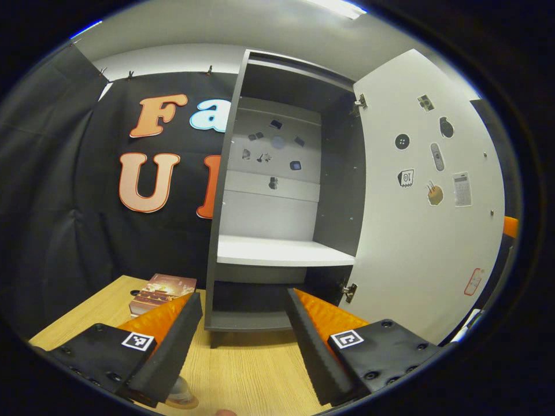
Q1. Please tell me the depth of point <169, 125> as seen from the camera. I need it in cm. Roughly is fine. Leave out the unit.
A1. 72

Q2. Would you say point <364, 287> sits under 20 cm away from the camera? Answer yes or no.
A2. no

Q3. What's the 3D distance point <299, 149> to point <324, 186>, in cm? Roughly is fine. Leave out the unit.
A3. 20

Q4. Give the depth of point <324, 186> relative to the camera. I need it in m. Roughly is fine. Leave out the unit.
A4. 0.69

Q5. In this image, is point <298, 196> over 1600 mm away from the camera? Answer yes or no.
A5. no

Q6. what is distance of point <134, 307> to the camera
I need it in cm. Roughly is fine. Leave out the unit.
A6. 32

